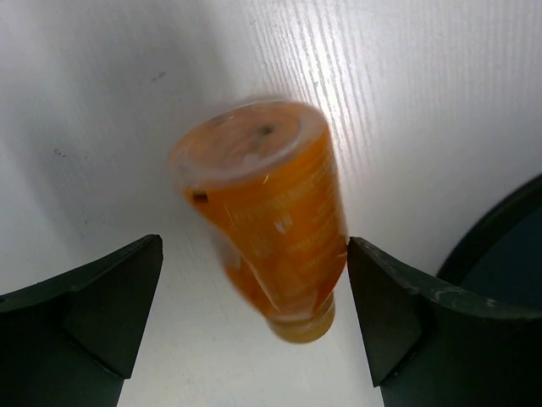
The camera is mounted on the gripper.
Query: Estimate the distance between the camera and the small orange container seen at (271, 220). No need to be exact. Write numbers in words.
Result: eleven centimetres
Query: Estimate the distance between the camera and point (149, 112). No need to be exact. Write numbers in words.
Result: sixteen centimetres
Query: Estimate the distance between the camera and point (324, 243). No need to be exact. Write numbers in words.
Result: thirteen centimetres
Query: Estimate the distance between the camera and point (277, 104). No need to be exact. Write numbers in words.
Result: fifteen centimetres
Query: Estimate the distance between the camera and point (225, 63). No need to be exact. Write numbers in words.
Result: fifteen centimetres
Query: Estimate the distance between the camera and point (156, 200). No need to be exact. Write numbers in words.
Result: eighteen centimetres
